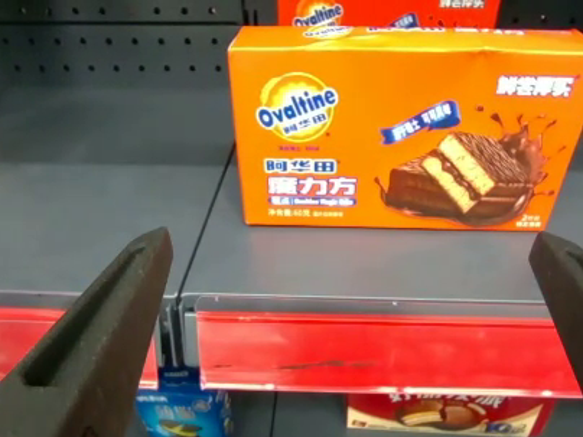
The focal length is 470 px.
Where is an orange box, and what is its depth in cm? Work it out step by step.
Pixel: (419, 123)
Opposite edges: (234, 123), (582, 131)
Size in the image = √((582 - 234)² + (131 - 123)²) = 348 px
Physical size ≈ 17.6 cm
Depth = focal length · physical size / size in the image = 470 · 17.6 / 348 = 23.8 cm
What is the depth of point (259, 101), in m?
0.233
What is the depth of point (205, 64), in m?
0.462
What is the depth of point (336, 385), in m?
0.252
